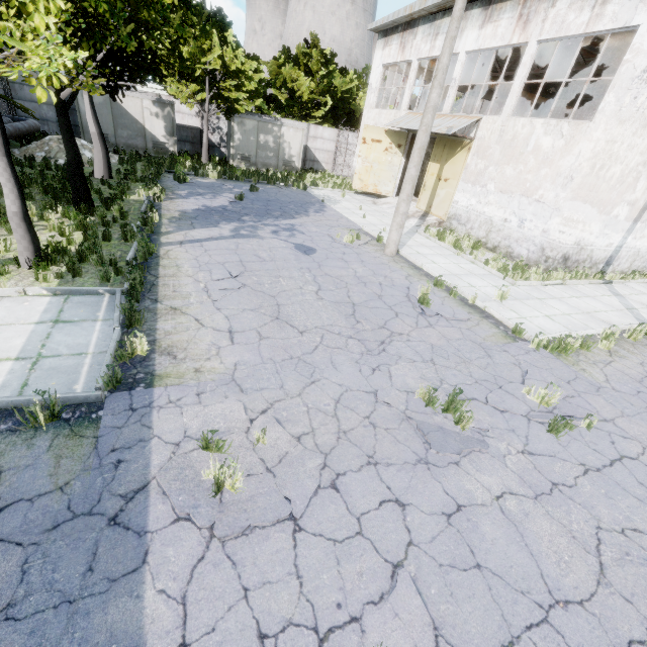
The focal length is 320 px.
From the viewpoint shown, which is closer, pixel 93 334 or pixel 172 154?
pixel 93 334

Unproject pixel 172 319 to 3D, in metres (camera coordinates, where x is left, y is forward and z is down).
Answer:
(2.94, 6.30, -0.07)

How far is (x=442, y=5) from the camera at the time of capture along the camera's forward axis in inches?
667

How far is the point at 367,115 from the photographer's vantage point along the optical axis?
24.3 m

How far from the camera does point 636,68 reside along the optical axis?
10.3 m

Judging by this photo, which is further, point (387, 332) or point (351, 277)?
point (351, 277)

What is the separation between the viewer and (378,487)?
13.1ft

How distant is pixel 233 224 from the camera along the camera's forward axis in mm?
12148

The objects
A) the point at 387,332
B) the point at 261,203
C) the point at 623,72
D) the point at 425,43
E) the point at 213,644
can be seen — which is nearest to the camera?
the point at 213,644

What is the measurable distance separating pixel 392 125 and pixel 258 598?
72.1 feet

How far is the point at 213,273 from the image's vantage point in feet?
27.1

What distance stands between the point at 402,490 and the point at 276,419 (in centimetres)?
191

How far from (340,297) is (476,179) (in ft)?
39.9

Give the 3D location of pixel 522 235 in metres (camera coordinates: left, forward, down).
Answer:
(-8.59, 13.99, -3.83)

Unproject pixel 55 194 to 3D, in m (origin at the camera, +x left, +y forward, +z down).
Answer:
(9.61, 11.58, -4.61)

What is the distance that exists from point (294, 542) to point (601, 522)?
391cm

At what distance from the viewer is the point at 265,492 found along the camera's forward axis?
3707 mm

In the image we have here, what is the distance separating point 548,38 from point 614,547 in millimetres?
17160

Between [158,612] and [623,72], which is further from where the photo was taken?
[623,72]

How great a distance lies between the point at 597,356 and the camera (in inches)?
315

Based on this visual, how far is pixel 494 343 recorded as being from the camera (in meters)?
7.70

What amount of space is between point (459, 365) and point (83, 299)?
7635mm

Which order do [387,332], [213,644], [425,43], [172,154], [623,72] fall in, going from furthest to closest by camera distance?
[172,154]
[425,43]
[623,72]
[387,332]
[213,644]
